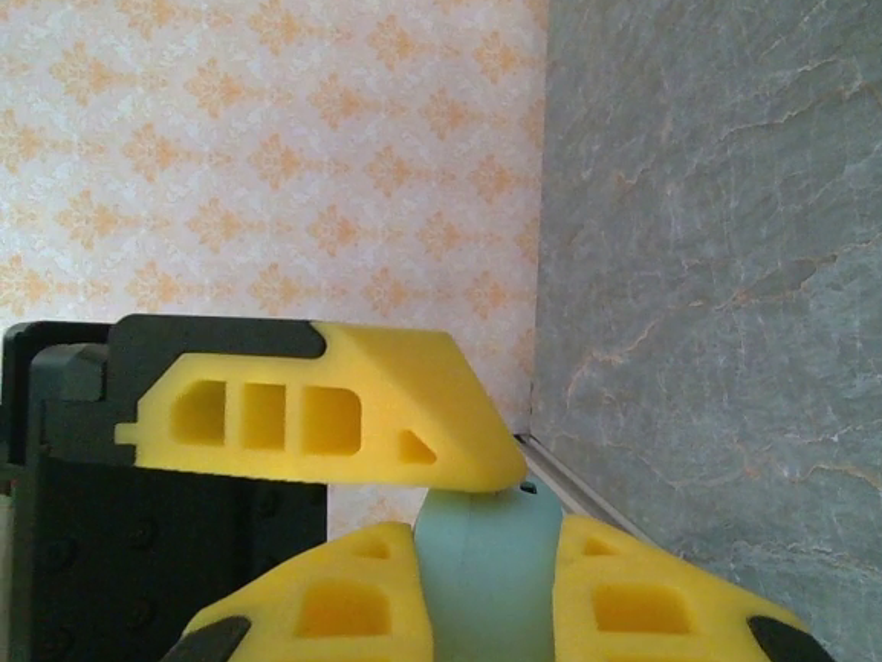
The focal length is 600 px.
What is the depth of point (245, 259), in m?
0.658
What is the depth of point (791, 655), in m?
0.057
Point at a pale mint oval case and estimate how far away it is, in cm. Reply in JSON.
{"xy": [486, 546], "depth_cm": 7.9}
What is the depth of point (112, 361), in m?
0.100
